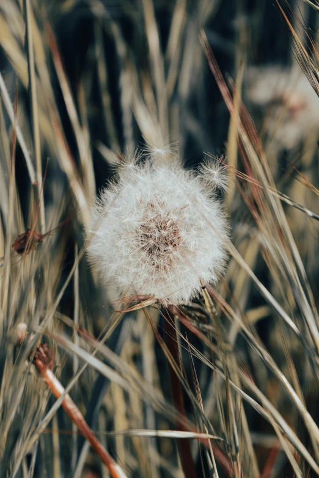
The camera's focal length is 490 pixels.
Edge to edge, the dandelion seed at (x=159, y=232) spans 4.1 cm.
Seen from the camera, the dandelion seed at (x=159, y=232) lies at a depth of 14.2 cm.
